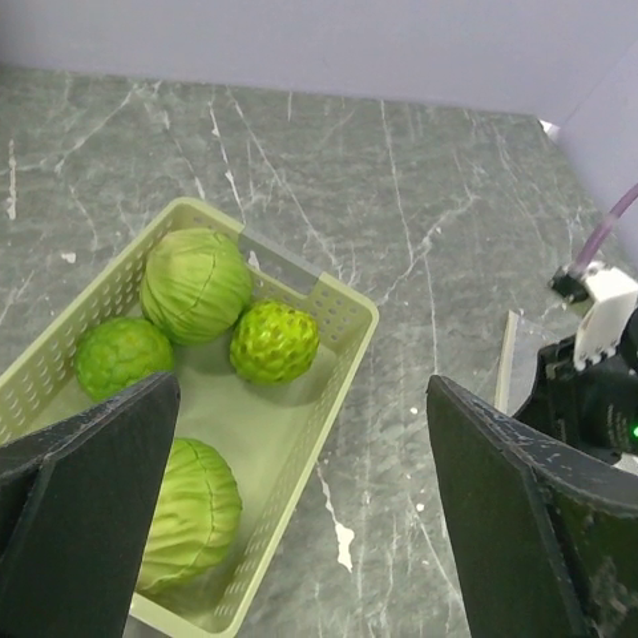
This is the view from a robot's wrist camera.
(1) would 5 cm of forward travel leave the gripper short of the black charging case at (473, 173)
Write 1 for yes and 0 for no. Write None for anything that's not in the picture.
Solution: None
